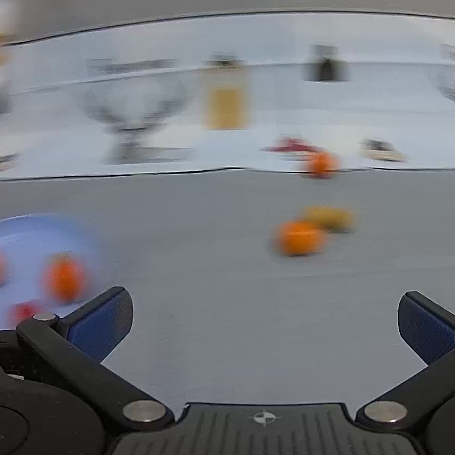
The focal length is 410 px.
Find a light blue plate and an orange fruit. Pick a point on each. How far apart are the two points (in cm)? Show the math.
Light blue plate: pixel (28, 239), depth ≈ 40.0 cm
Orange fruit: pixel (298, 239), depth ≈ 40.9 cm
Gap across the image ≈ 29.8 cm
Depth gap = 40.9 − 40.0 = 0.9 cm
Straight-line distance = √(gap across the image² + depth gap²) = √(29.8² + 0.9²) = 29.8 cm
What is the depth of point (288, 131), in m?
0.649
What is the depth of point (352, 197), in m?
0.507
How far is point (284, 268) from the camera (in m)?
0.396
